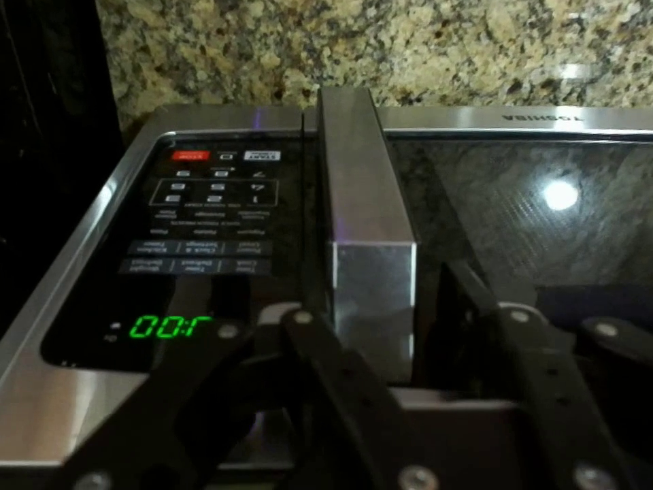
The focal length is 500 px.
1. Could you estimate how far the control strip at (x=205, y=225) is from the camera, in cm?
about 22.0 centimetres
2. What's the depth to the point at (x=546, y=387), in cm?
about 9.5 centimetres
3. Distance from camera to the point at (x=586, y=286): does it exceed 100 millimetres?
yes
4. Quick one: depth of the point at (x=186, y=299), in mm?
about 181 millimetres
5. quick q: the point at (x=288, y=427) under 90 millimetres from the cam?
no
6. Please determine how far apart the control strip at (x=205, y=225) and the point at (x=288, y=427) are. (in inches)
about 4.3 inches
